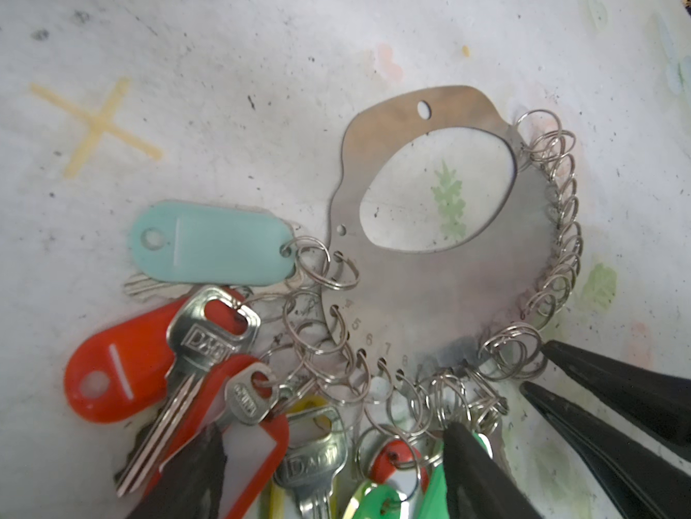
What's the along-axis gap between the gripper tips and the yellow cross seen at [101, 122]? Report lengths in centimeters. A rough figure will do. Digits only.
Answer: 4
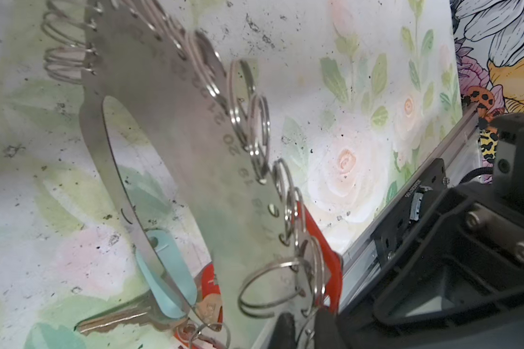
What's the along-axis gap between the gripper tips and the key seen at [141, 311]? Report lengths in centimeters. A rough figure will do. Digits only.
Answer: 7
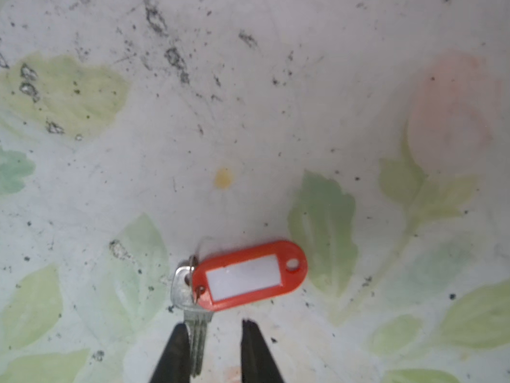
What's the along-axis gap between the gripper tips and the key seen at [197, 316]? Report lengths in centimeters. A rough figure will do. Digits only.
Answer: 3
